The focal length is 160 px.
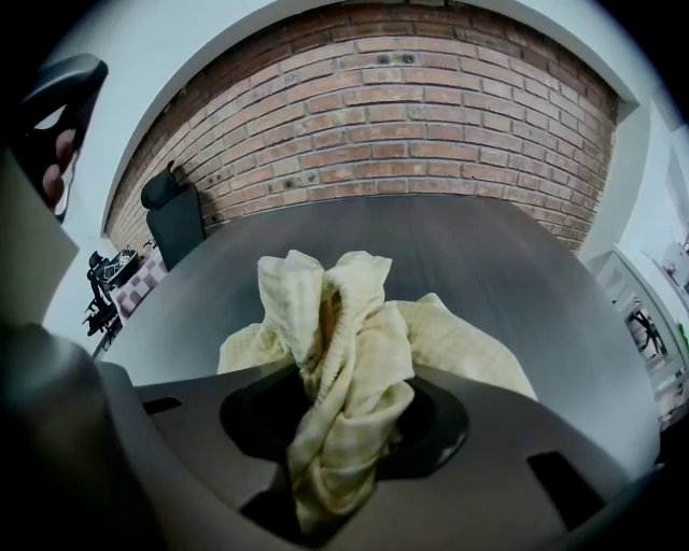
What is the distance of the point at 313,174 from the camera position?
500 mm

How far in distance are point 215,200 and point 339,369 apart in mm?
907

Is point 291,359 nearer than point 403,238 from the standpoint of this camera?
Yes

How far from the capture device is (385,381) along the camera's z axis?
65 millimetres

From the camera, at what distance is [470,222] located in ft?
1.022

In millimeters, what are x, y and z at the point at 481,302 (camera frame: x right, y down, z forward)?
(169, 31, 166)

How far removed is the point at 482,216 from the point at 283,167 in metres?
0.636

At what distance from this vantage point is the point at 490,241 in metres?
0.251

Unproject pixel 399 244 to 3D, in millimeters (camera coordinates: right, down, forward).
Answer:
(99, -59, 282)

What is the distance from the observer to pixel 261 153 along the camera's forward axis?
463 mm

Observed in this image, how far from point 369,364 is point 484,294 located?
0.199m

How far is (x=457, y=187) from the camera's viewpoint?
438 mm

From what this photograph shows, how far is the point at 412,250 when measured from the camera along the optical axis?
10.41 inches

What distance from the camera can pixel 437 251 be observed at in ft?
0.828

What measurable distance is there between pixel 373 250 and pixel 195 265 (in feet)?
1.640

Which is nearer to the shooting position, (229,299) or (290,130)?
(229,299)

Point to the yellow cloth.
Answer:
(323, 307)

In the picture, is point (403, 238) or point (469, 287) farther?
point (403, 238)
